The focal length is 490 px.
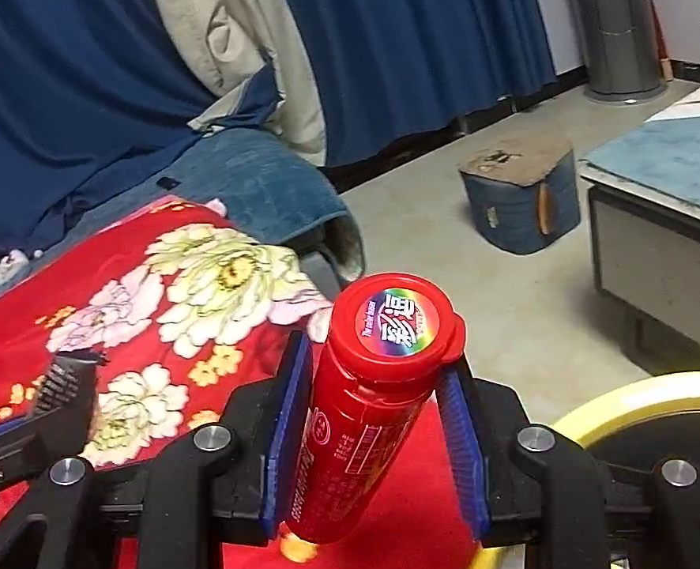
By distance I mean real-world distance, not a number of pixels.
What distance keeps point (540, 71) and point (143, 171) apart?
1756 mm

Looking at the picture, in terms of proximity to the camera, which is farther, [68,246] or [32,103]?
[32,103]

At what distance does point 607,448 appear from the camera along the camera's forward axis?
0.29 meters

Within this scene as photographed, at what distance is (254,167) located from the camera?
3.622 feet

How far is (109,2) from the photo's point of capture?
4.328ft

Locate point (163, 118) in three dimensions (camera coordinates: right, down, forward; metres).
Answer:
(-0.691, -0.589, 1.604)

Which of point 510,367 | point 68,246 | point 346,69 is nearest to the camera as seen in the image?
point 510,367

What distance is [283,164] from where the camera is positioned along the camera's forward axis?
110.7 centimetres

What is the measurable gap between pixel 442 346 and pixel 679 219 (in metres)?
0.63

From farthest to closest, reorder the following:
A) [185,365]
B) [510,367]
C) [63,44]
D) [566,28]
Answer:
[566,28] → [63,44] → [510,367] → [185,365]

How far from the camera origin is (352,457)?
0.378 ft

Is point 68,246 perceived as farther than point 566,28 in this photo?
No

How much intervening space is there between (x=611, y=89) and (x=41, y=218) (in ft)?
7.92

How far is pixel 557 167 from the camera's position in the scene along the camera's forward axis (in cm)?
115.8

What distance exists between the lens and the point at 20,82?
1.32 meters

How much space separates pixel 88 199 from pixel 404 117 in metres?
1.28

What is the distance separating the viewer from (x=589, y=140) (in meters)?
1.68

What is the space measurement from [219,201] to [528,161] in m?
0.79

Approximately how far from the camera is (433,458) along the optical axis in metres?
0.24

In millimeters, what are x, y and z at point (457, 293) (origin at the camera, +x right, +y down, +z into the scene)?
(283, 26, 1257)

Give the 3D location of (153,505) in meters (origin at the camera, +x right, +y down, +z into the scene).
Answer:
(-0.031, 0.035, 0.066)

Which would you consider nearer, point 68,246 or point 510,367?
point 510,367

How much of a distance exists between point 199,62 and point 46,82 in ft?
1.95
